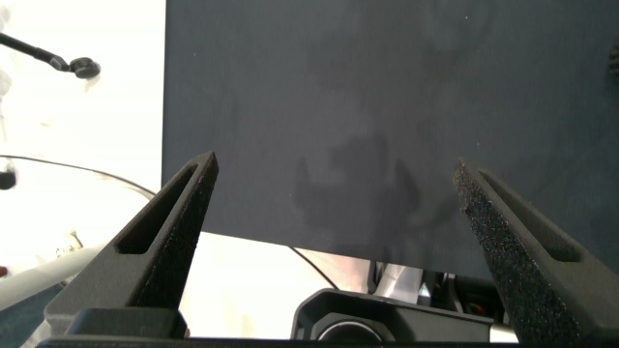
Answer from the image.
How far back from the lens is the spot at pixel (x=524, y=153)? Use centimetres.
approximately 30.6 cm
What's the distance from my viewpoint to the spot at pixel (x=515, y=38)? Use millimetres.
approximately 293 mm
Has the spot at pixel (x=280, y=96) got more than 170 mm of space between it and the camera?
yep
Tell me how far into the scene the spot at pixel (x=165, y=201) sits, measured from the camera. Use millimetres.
approximately 93 mm
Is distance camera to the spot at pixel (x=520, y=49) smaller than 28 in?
yep
